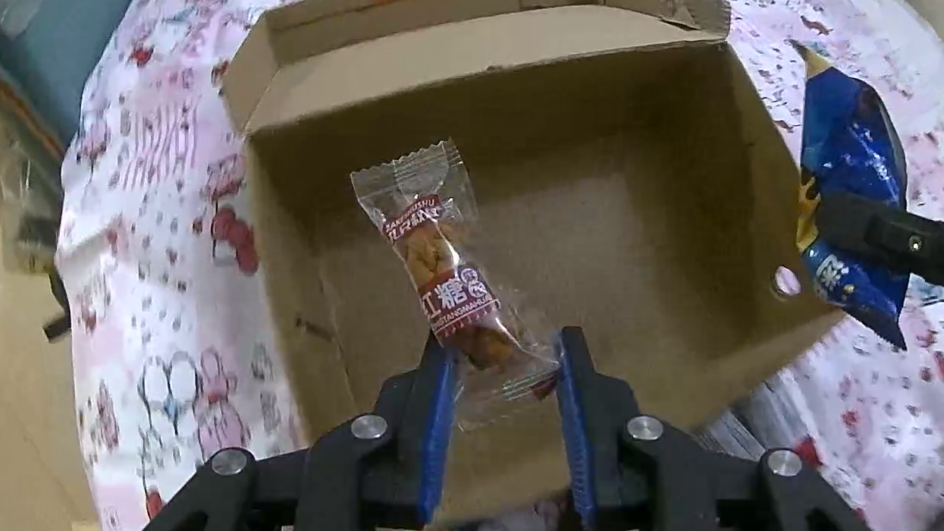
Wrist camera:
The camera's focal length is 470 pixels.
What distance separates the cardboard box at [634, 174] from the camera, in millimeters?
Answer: 326 millimeters.
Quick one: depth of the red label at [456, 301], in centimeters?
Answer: 11 centimeters.
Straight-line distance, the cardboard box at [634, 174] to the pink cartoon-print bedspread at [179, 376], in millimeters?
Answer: 350 millimeters.
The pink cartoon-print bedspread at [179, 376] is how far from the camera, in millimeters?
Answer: 247 millimeters.
